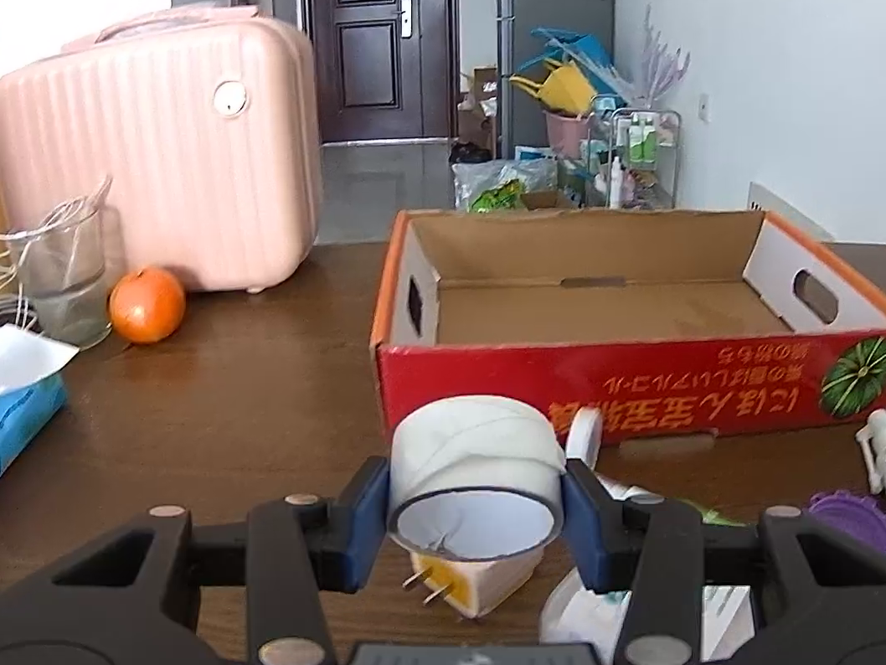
[request] Starting at the middle of the photo, does the path to the red cardboard box seen at (682,322) head away from or towards the right border?
[reply] Towards
[request] Poking the pink suitcase seen at (189,102) so it moves toward the image's vertical centre line: right or left side?
[reply] Left
